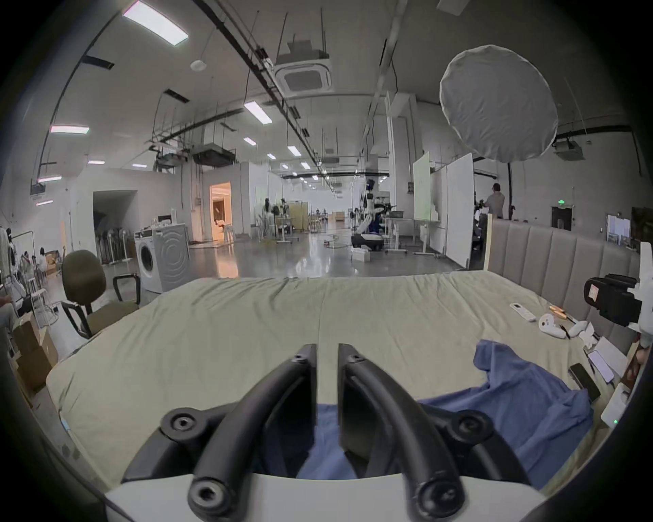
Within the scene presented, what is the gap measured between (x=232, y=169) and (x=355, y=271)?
6.507 metres

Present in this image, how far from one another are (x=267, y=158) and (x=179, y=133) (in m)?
3.915

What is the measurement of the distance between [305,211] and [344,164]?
8.504 feet

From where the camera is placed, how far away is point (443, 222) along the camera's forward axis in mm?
3286

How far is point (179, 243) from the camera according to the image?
82.83 inches

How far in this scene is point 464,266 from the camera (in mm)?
2529

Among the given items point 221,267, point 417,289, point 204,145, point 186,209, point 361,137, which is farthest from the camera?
point 361,137

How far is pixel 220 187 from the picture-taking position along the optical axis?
21.906ft

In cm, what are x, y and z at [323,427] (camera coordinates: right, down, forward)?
(-0.6, 29.1, 26.0)

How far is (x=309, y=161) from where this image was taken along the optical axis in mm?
7214

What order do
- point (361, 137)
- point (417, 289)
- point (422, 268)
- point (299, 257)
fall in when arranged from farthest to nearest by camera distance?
point (361, 137)
point (299, 257)
point (422, 268)
point (417, 289)

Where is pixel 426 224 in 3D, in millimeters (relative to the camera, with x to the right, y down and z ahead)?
(2243, -837, 3945)

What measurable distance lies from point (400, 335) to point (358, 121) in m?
7.810

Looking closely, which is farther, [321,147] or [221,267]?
[321,147]

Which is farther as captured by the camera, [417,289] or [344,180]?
[344,180]

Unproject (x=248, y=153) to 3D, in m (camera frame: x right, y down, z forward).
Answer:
(-3.184, -4.397, 6.669)

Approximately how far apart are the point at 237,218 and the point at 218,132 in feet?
11.385

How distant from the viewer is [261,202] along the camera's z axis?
724.0cm

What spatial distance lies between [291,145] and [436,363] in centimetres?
811.5

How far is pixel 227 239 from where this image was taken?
6310mm

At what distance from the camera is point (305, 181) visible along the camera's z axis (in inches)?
283.22

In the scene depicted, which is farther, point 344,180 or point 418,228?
point 344,180

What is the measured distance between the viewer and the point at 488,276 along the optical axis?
919mm
